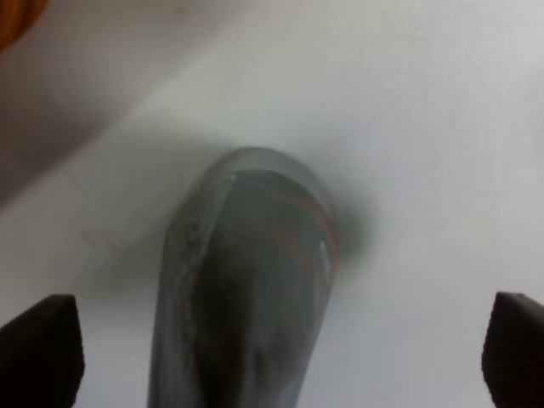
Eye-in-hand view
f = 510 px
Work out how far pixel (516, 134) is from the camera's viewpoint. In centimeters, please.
15.6

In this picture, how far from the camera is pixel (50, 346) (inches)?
4.2

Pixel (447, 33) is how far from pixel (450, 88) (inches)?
0.6

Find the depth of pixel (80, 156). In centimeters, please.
16.9

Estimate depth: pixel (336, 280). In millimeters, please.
177

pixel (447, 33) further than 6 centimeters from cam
yes

